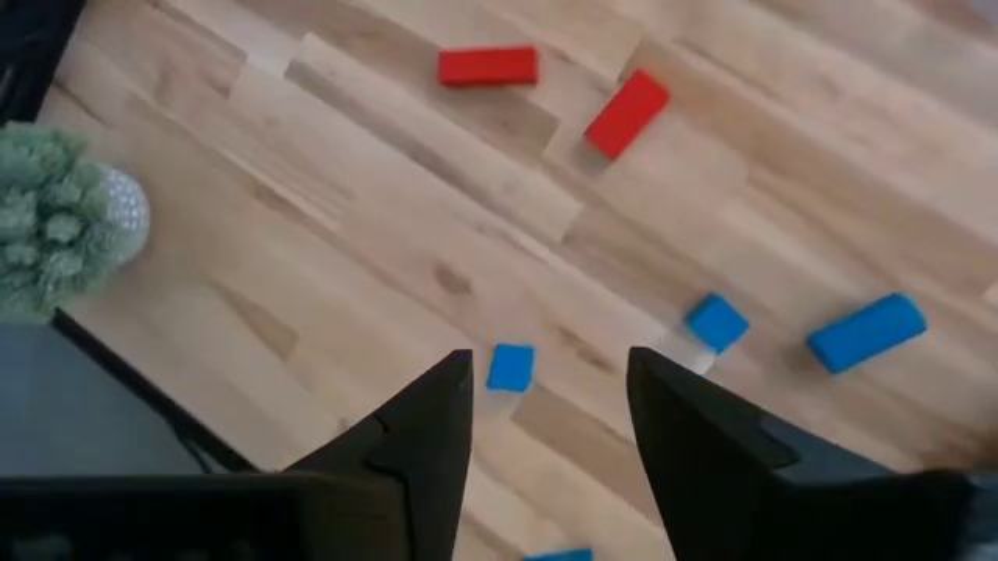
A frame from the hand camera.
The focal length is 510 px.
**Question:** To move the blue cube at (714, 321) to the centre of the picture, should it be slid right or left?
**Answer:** Left.

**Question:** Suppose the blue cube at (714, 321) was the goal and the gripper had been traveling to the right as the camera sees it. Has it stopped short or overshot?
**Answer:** Stopped short.

